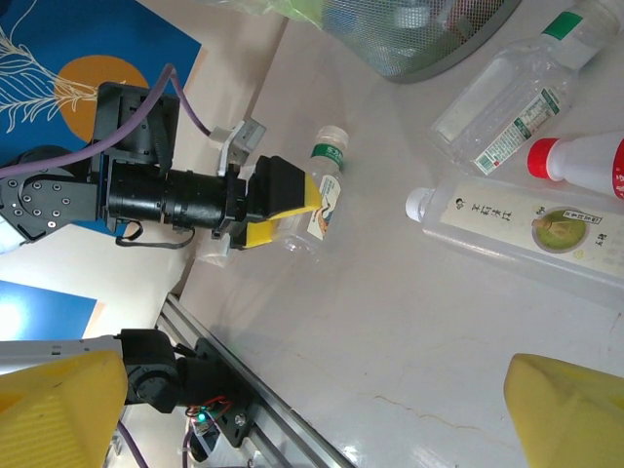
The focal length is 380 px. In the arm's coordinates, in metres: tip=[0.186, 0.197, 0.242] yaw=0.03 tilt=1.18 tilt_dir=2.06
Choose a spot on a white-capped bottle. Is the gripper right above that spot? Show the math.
White-capped bottle: at (556, 238)
Going straight down, the gripper lands at: (589, 417)
Gap right in the image ≈ 0.026 m (measured parallel to the ground, though from here the point appears left of the landing spot)
Gap up in the image ≈ 0.092 m
Image right, in the arm's axes = (cos(yaw), sin(yaw)) = (cos(0.03), sin(0.03)) = (1.000, 0.030)
Image up, in the arm's axes = (-sin(yaw), cos(yaw)) = (-0.030, 1.000)
Move = gap right × image right + gap up × image up = 0.026 × (1.000, 0.030) + 0.092 × (-0.030, 1.000) = (0.023, 0.093) m
Target = tip + move = (0.186, 0.197) + (0.023, 0.093) = (0.209, 0.290) m
Length of the move = √(0.023² + 0.093²) = 0.096 m
Lined up (within 0.02 m)? 0.096 ≥ 0.02, so no
